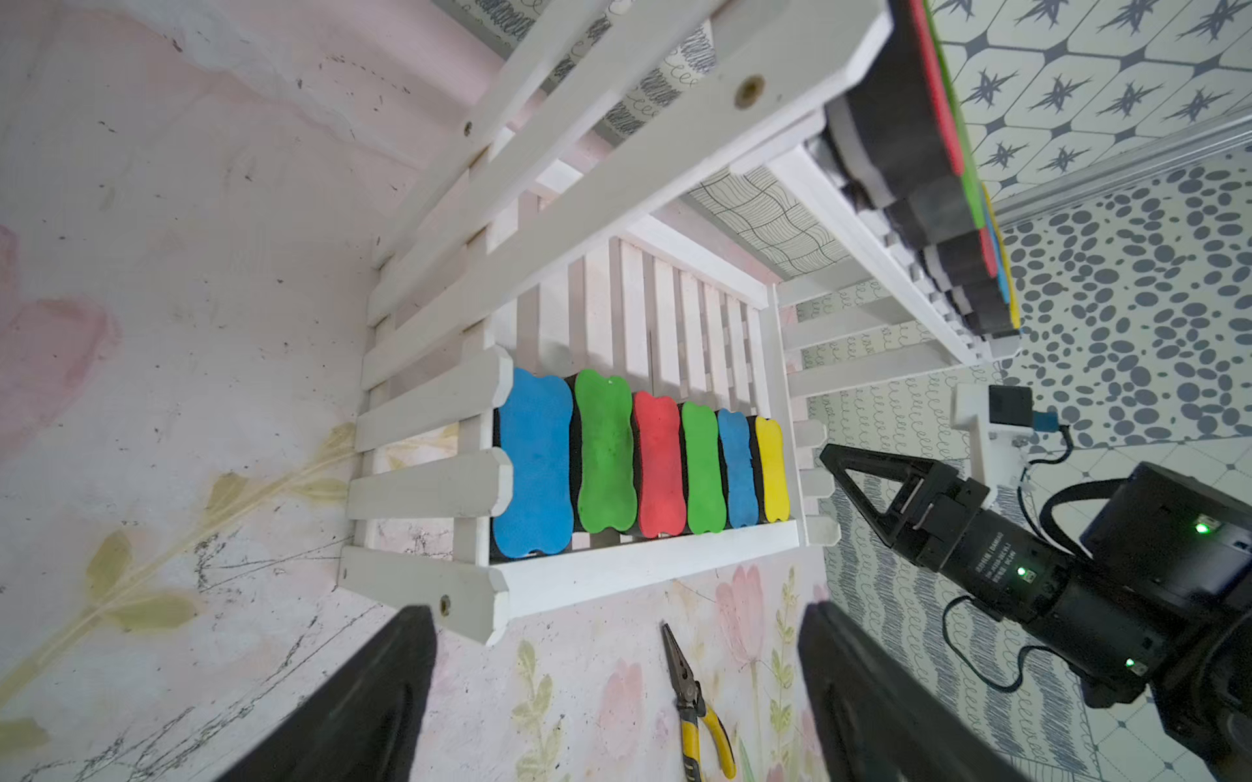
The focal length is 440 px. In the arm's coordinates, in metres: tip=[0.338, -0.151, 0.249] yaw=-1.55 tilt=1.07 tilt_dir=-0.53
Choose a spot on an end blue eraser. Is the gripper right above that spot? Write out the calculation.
End blue eraser: at (536, 467)
Where the gripper would land: (493, 611)
Gap right in the image ~ 0.026 m
Gap up in the image ~ 0.046 m
Image right, in the arm's axes = (cos(yaw), sin(yaw)) = (cos(-1.55), sin(-1.55)) = (0.021, -1.000)
Image up, in the arm's axes = (-sin(yaw), cos(yaw)) = (1.000, 0.021)
Move = gap right * image right + gap up * image up = 0.026 * (0.021, -1.000) + 0.046 * (1.000, 0.021) = (0.047, -0.025) m
New position = tip + move = (0.338, -0.151) + (0.047, -0.025) = (0.385, -0.176) m
Length of the move = sqrt(0.047**2 + (-0.025)**2) = 0.053 m
Lined up (within 0.02 m)? 0.053 >= 0.02, so no
